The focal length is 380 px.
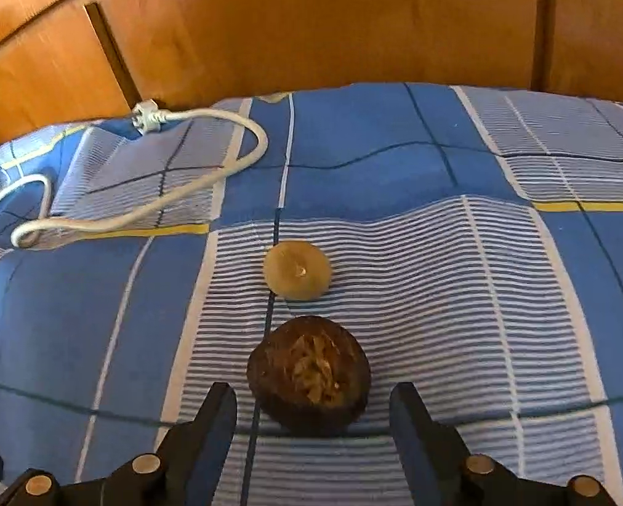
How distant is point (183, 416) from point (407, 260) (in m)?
0.114

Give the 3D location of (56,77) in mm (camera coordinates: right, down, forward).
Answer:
(-256, -185, 290)

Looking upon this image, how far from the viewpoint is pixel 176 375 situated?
0.145 m

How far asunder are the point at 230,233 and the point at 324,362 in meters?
0.098

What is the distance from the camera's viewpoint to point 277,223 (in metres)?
0.188

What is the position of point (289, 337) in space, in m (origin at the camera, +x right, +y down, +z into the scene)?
(-0.007, 0.028, 0.125)

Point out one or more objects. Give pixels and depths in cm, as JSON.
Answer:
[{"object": "dark brown round fruit", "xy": [309, 383], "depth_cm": 11.4}, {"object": "small yellow fruit", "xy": [297, 269], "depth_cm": 14.9}]

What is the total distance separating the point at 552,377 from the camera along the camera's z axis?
4.47 inches

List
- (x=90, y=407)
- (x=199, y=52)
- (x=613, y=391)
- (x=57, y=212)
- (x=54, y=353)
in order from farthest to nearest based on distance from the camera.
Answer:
(x=199, y=52) > (x=57, y=212) > (x=54, y=353) > (x=90, y=407) > (x=613, y=391)

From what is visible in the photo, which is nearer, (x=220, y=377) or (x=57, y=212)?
(x=220, y=377)

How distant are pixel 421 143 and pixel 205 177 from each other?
125 mm

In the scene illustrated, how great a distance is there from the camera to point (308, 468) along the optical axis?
0.112 metres

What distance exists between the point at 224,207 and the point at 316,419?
5.09 inches

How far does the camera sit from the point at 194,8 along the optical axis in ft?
0.845

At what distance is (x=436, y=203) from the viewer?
0.579ft

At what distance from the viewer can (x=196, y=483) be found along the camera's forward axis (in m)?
0.068

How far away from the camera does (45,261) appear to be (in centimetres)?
19.5

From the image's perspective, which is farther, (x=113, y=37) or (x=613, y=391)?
(x=113, y=37)
